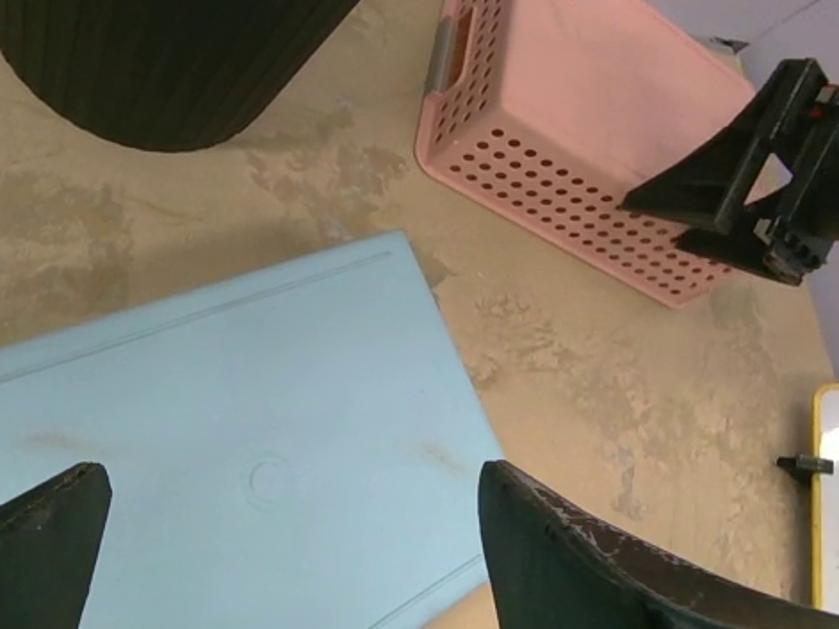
1. Give the lateral move that would center the gripper on the pink basket near (x=567, y=91).
right 7.0 inches
2. How far must the jaws travel forward to reach the level of the pink basket near (x=567, y=91)?
15.2 inches
